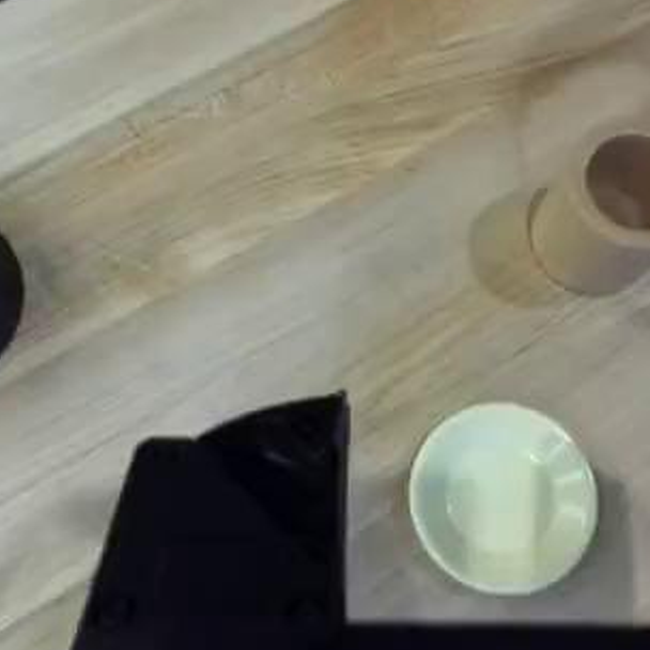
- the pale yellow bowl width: 0.08 m.
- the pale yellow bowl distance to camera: 0.33 m.
